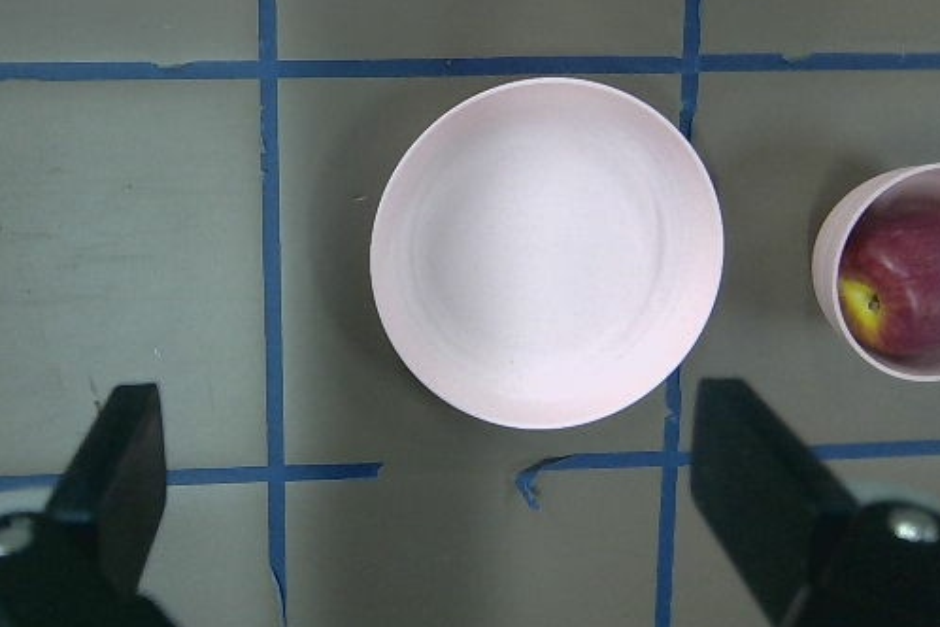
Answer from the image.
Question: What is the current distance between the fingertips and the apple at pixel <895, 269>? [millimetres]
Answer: The apple at pixel <895, 269> lies roughly 403 millimetres from the fingertips.

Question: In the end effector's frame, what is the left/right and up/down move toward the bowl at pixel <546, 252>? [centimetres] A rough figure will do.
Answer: In the gripper's frame, pointing the fingers straight at the bowl at pixel <546, 252> calls for a shift of 9 centimetres right and 7 centimetres down.

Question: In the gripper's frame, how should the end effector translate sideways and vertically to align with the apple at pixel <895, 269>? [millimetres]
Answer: The in-plane displacement from the gripper axis to the apple at pixel <895, 269> amounts to 260 millimetres right and 64 millimetres down.

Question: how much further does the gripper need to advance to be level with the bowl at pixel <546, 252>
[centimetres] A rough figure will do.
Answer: Projected onto the approach axis, the distance from the fingertips to the bowl at pixel <546, 252> comes to 34 centimetres.

